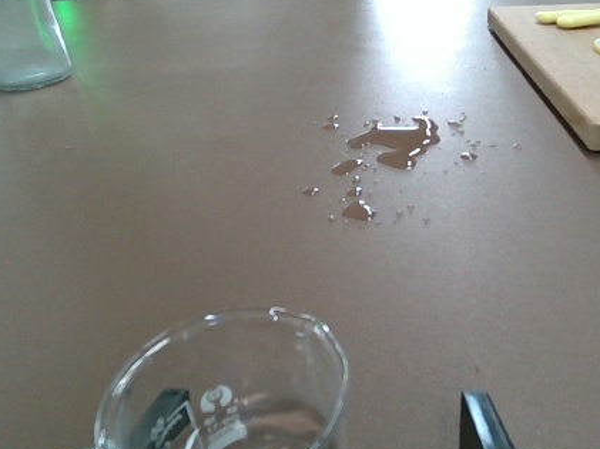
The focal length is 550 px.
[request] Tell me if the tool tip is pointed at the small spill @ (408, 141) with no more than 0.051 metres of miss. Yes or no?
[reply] No
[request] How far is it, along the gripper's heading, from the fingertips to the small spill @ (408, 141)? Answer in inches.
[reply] About 7.6 inches
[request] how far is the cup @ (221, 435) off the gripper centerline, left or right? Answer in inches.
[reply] 1.2 inches left
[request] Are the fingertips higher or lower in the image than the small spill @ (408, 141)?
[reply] Lower
